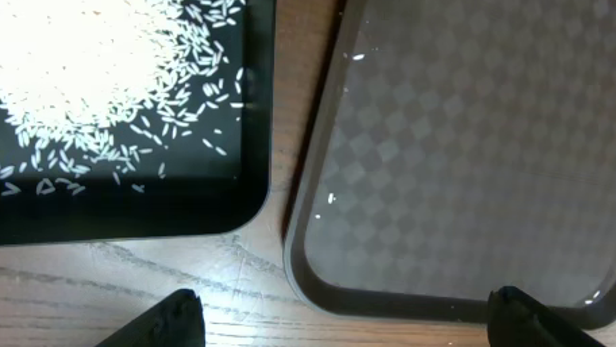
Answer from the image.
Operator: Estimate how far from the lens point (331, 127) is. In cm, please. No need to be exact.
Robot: 25 cm.
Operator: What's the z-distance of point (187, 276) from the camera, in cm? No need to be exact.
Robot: 26 cm.
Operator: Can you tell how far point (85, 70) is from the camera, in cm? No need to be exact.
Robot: Roughly 22 cm.
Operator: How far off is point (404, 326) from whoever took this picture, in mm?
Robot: That's 306 mm.
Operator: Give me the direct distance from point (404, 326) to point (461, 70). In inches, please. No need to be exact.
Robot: roughly 7 in
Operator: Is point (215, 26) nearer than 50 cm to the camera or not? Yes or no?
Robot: Yes.
